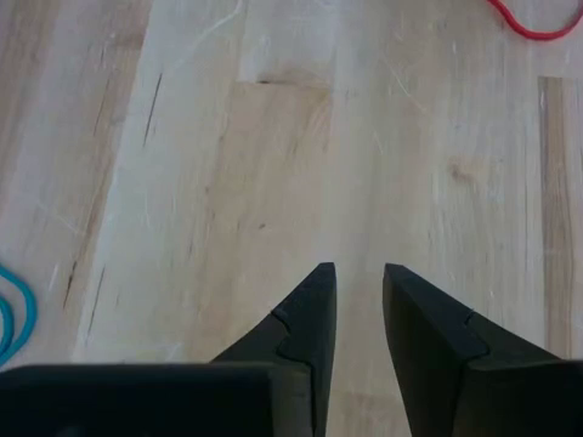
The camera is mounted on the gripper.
From the look of it, the spot at pixel (481,237) is 6 in from the camera.
The spot at pixel (126,304) is at a depth of 6 in.
The distance between the camera and the spot at pixel (204,33) comes out to 7 in.
The spot at pixel (578,174) lies at roughly 6 in from the camera.
The camera is separated from the spot at pixel (266,134) by 7 in.
